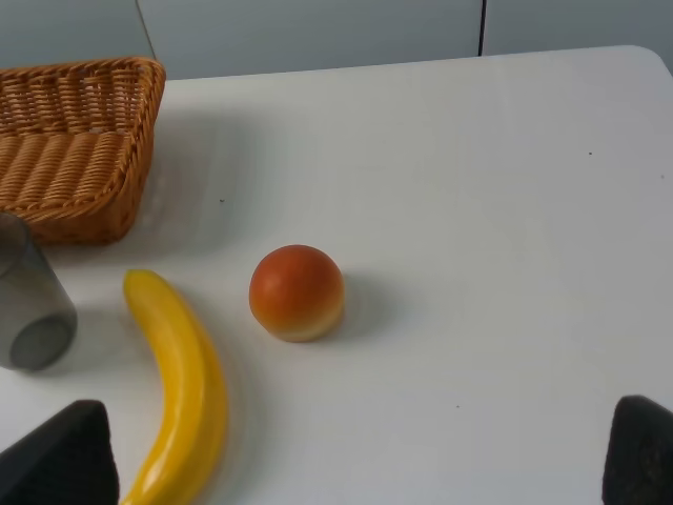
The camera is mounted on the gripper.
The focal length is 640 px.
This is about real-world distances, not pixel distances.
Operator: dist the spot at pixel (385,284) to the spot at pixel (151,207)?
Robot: 21 cm
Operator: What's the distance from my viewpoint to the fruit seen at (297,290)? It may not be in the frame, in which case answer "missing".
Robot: 41 cm
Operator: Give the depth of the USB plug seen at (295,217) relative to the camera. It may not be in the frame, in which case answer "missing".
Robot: missing
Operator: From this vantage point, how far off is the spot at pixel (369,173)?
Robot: 55 cm
